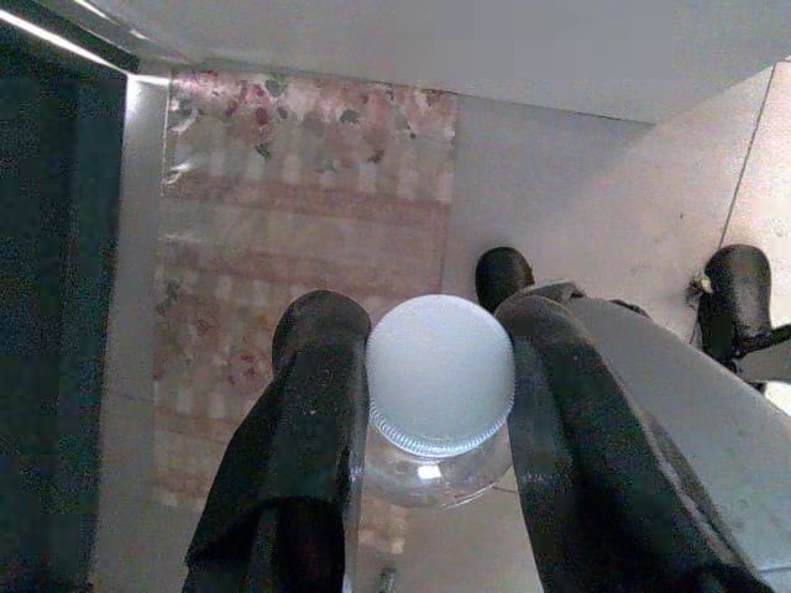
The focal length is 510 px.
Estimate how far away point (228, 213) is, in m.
0.675
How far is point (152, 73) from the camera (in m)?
0.656
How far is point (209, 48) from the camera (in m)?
0.591
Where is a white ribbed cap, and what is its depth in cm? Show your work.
Position in the image: (439, 377)
Opposite edges: (439, 295), (439, 456)
Size in the image = 456 − 295 = 161 px
Actual size ≈ 2.8 cm
Depth = focal length × actual size / size in the image = 510 × 2.8 / 161 = 8.9 cm
